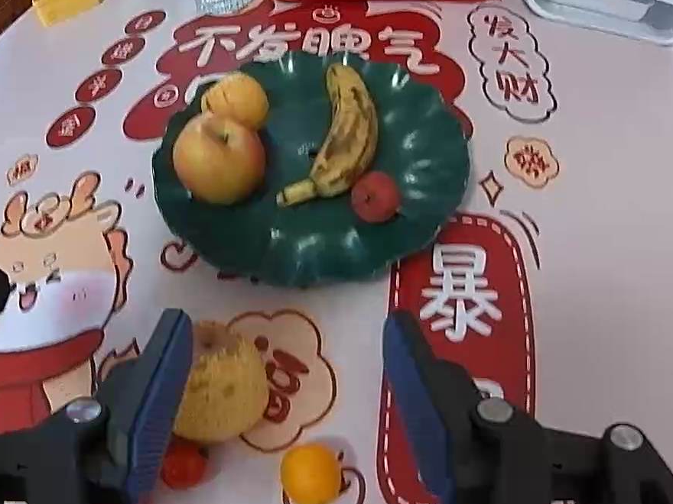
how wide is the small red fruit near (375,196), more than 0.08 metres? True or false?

False.

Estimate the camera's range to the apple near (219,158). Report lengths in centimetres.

I'd say 30.8 centimetres.

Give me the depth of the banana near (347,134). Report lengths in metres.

About 0.329 metres from the camera.

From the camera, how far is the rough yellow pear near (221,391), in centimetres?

Its depth is about 20.9 centimetres.

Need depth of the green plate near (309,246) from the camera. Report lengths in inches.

Approximately 12.2 inches.

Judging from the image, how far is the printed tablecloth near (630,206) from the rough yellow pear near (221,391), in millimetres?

Approximately 335 millimetres.

